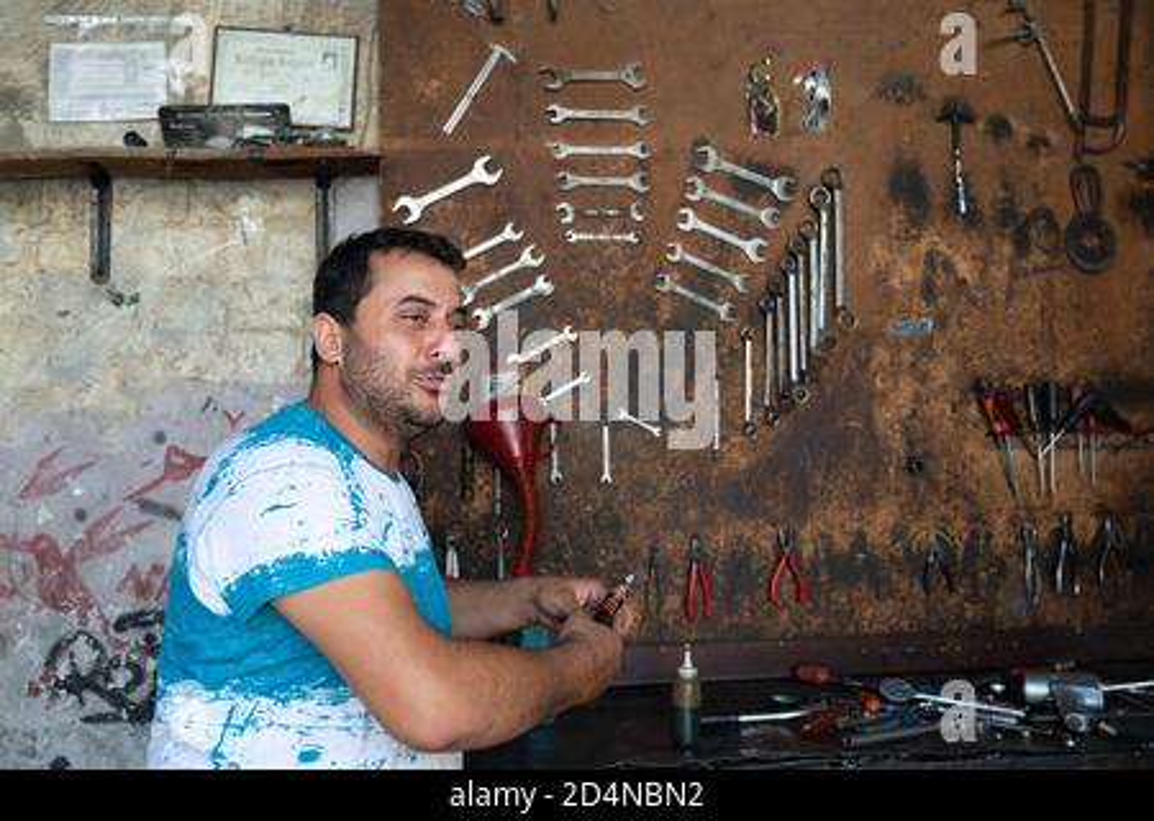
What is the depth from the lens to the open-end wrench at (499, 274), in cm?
291.9
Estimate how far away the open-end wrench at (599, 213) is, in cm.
295.9
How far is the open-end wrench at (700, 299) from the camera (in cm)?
298.4
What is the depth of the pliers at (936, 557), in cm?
303.5
